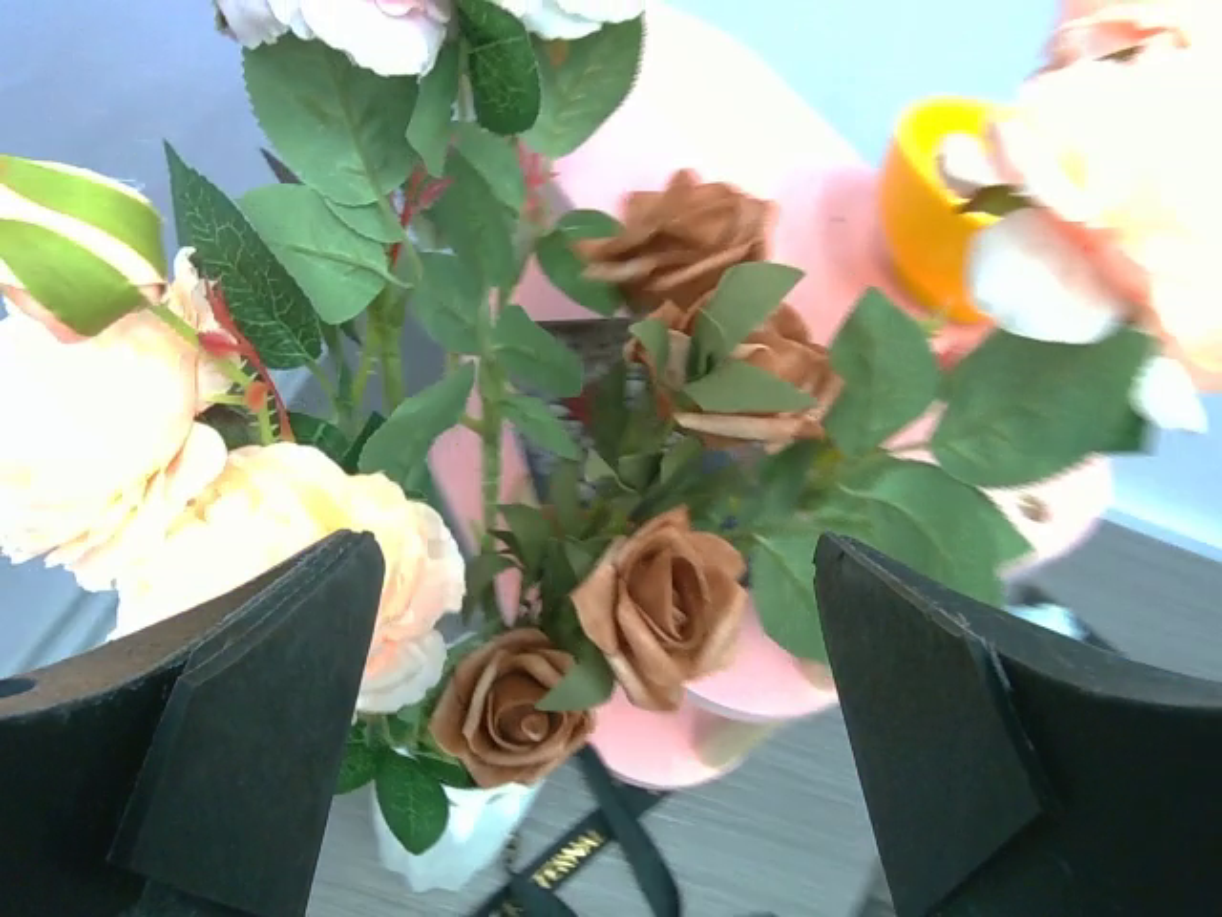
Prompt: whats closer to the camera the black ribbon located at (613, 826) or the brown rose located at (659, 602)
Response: the brown rose

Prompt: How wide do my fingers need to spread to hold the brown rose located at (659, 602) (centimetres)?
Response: 4.5 centimetres

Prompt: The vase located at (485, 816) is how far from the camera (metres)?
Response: 0.315 metres

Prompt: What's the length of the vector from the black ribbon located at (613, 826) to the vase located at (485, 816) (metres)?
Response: 0.227 metres

